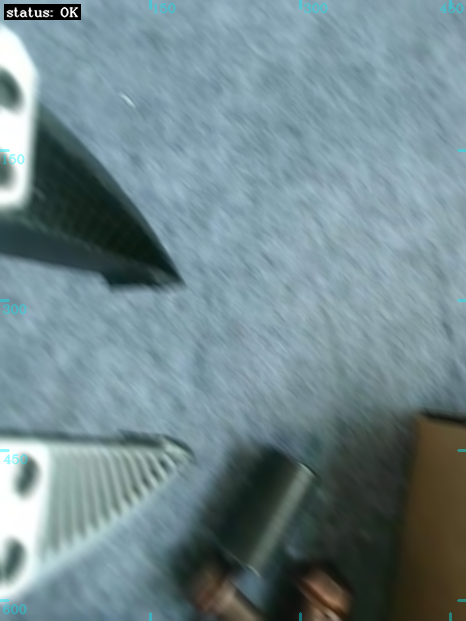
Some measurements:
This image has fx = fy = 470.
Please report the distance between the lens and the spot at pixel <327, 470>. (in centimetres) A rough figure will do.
16
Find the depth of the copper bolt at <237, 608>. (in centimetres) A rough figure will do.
14
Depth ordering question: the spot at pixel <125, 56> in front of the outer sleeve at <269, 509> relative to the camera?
no
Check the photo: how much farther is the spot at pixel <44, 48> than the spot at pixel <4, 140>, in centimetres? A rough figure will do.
8
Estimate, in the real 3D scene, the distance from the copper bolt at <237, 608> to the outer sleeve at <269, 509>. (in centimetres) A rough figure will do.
3
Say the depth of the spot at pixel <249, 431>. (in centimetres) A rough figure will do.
16
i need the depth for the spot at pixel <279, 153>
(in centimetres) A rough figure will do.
17
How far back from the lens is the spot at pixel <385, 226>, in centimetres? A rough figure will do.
17
